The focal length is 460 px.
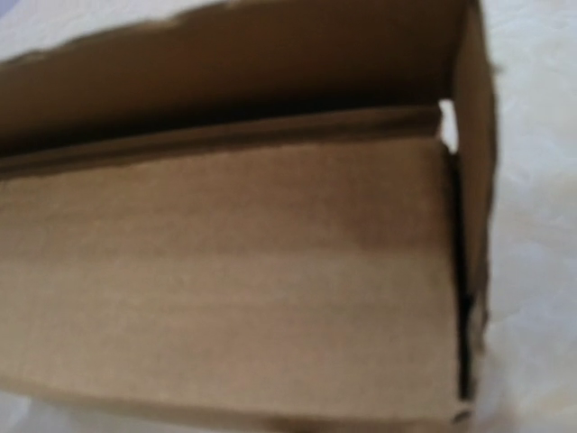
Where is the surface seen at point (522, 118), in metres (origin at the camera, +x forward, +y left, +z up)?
(0.201, -0.113, 0.047)

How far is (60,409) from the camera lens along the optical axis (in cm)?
18.1

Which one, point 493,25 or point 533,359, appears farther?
point 493,25

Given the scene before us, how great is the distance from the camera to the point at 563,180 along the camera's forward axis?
0.578 feet

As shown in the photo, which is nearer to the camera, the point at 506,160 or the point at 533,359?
the point at 533,359

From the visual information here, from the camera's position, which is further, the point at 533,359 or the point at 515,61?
the point at 515,61

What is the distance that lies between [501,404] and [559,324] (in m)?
0.036

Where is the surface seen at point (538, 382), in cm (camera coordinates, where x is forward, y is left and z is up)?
(13.6, -8.4, -5.5)

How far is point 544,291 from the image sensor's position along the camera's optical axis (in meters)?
0.153

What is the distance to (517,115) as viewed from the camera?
20.3 cm

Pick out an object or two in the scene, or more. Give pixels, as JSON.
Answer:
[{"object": "box", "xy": [225, 271]}]

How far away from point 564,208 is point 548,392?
76 millimetres

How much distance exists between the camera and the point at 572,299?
148 millimetres

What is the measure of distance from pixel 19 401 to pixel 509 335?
0.695 feet

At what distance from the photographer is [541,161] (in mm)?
185

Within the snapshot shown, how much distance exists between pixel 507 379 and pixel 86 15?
503mm

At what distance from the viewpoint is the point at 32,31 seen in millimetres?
489

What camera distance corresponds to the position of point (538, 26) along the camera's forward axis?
23.6 cm
